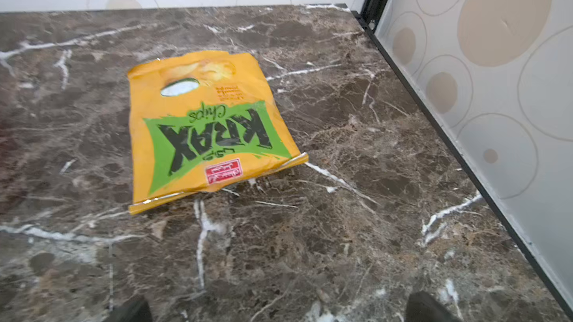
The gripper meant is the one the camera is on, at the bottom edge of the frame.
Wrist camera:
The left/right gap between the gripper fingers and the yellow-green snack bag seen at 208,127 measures 3 in to the left.
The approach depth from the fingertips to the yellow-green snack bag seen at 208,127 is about 7 in.
